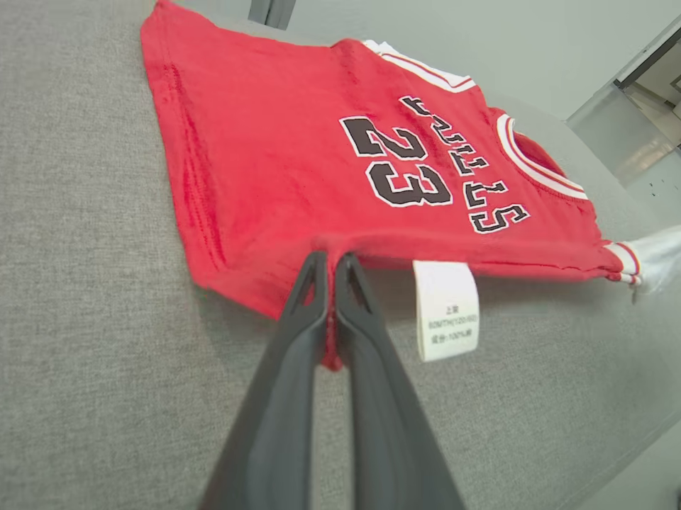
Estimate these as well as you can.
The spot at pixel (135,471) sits 12.9 cm from the camera.
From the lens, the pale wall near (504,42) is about 80.4 cm away.
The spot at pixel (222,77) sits 25.4 cm from the camera.
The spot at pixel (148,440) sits 13.4 cm from the camera.
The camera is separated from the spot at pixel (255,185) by 21.3 cm.
